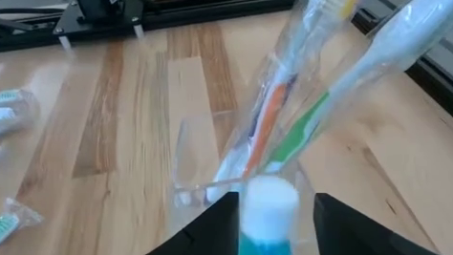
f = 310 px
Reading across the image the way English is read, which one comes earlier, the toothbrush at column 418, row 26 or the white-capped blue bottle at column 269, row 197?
the white-capped blue bottle
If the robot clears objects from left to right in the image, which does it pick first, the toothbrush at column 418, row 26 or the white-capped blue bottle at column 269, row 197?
the white-capped blue bottle
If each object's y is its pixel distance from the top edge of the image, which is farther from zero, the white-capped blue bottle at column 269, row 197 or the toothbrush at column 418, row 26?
the white-capped blue bottle
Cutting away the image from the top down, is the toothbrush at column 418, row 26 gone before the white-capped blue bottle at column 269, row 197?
yes
